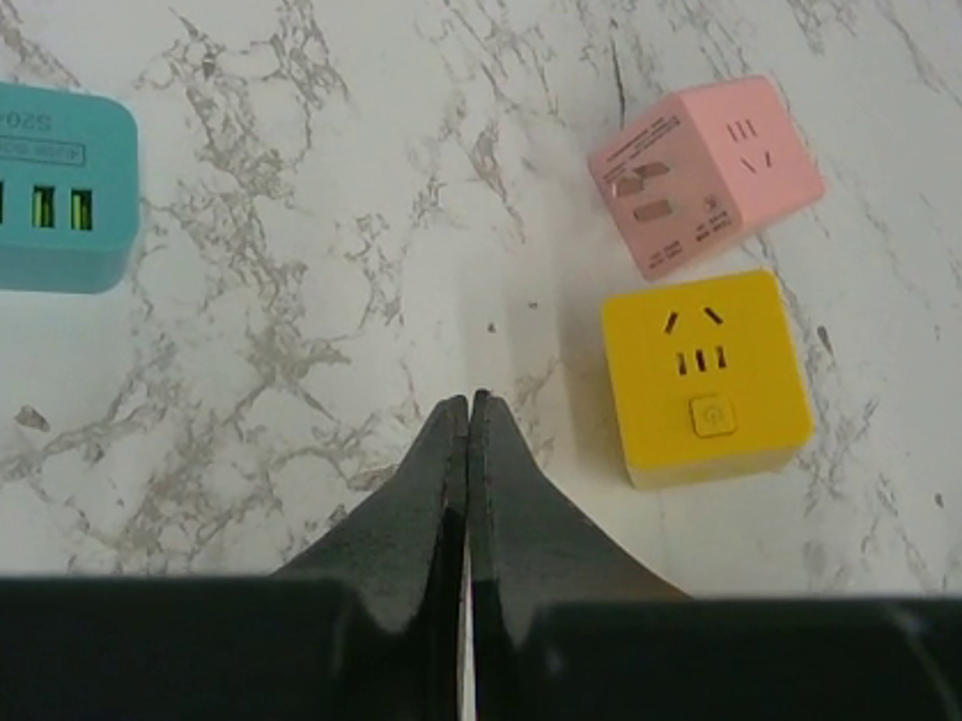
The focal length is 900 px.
Suppose the plug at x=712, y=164 gets bumped leftward in the photo. Does that move it toward the centre?
yes
Which side border of the image, right or left, has more space between it and the plug?
left
